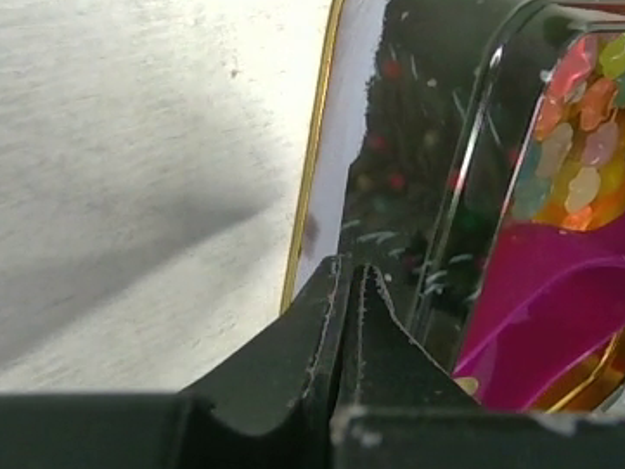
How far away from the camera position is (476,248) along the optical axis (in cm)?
13.6

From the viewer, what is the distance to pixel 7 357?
13.9cm

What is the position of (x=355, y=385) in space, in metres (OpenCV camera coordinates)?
(0.005, 0.018, 0.081)

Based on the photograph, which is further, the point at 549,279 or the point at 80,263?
the point at 549,279

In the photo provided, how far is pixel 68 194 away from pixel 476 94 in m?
0.078

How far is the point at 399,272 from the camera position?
15.0 centimetres

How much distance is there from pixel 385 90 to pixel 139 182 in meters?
0.054

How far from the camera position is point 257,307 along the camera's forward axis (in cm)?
18.4

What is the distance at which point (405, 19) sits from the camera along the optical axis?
0.449ft

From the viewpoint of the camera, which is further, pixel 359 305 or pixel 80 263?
pixel 80 263

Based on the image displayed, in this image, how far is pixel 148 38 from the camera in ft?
0.409

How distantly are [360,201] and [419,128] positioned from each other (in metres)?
0.026

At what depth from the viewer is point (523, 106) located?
4.76 inches

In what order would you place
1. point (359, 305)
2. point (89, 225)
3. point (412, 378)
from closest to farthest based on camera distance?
point (412, 378) < point (359, 305) < point (89, 225)

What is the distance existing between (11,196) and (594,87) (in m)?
0.198

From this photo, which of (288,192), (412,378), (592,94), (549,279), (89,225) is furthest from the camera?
(592,94)

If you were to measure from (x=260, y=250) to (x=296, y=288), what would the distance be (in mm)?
18

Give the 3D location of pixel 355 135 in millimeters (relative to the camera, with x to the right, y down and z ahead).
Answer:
(10, -22, 154)

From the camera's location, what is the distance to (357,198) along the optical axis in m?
0.158

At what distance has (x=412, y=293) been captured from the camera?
14.8 centimetres

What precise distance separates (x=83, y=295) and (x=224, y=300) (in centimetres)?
3.9

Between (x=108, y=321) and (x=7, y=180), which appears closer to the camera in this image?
(x=7, y=180)

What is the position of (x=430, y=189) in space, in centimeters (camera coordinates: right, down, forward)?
(2.4, -0.9, 13.8)
